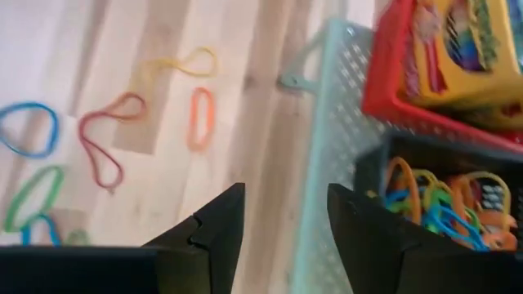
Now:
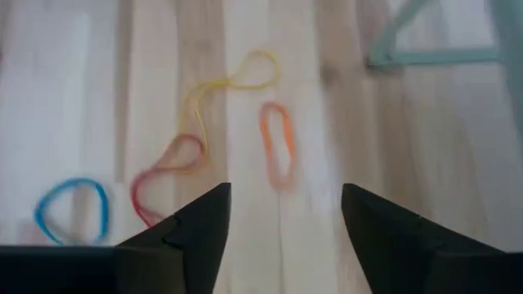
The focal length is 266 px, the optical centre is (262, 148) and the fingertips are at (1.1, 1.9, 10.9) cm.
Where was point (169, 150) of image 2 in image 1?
[117, 102]
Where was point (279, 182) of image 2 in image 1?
[194, 145]
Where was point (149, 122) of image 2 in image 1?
[106, 76]
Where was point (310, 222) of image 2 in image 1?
[208, 176]
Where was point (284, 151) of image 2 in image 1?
[203, 125]
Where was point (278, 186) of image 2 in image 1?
[192, 148]
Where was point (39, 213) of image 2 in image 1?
out of view
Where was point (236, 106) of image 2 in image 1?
[178, 84]
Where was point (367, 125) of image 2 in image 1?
[266, 123]
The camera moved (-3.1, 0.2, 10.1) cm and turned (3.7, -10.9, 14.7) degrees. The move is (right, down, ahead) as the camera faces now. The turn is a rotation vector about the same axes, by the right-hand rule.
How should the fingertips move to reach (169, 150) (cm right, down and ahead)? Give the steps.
Match in image 1: (117, 102)
Lens distortion: small
With the camera's turn undone = (117, 102) rotated by (-3.7, 10.9, -14.7) degrees = (173, 151)
Shift in x = 173 - 169 = 4 px, too small to triangulate
Depth ≈ 23.5 cm
Right of the camera = (x - centre x) × depth / focal length = (169 - 262) × 23.5 / 266 = -8.2 cm
Down from the camera = (y - centre y) × depth / focal length = (150 - 148) × 23.5 / 266 = 0.2 cm
Offset = (right, down, depth) - fingertips = (-8.2, 0.2, 23.5) - (1.1, 1.9, 10.9) = (-9.3, -1.7, 12.6) cm
Would the fingertips close on that exact spot? no
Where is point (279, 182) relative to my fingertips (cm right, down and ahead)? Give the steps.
Match in image 1: (194, 145)
Lens distortion: small
With the camera's turn undone = (194, 145) rotated by (-3.7, 10.9, -14.7) degrees = (249, 172)
Shift in x = 249 - 279 = -30 px
Pixels from centre = 249 - 262 = -13 px
Depth = (focal length × move right - pixels from centre × move ahead) / shift = (266 × (-3.1) - (-13) × 10.1) / (-30) = (-824.6 - (-131.3)) / (-30) = -693.3 / (-30) = 23.1 cm
Right of the camera = (x - centre x) × depth / focal length = (279 - 262) × 23.1 / 266 = 1.5 cm
Down from the camera = (y - centre y) × depth / focal length = (182 - 148) × 23.1 / 266 = 3.0 cm
Offset = (right, down, depth) - fingertips = (1.5, 3.0, 23.1) - (1.1, 1.9, 10.9) = (0.4, 1.1, 12.2) cm
Would the fingertips close on that exact spot? no
